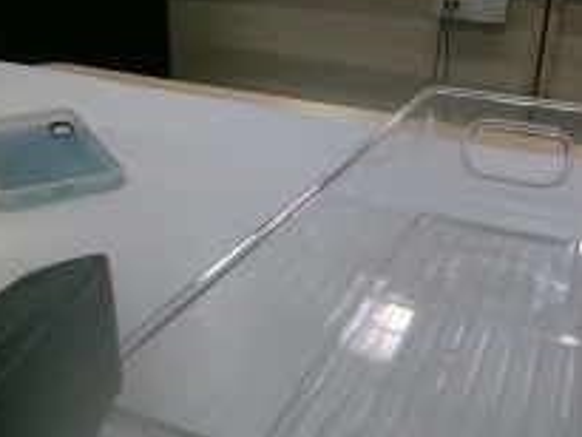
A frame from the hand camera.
- the tray seen at (438, 322) depth (from camera): 25.8 cm.
- sensor-to-case seen at (44, 157) distance: 43.5 cm.
- camera-to-pixel (69, 58) distance: 133.9 cm.
- how much farther pixel (63, 41) is than pixel (61, 319): 123.6 cm.
- viewer distance to pixel (452, 424): 20.7 cm.
- greater camera distance (pixel (174, 429), pixel (537, 43)): Pixel (537, 43).
- pixel (415, 364) depth estimate: 23.5 cm.
- straight-line distance the tray seen at (438, 322) to the case seen at (44, 157): 30.1 cm.
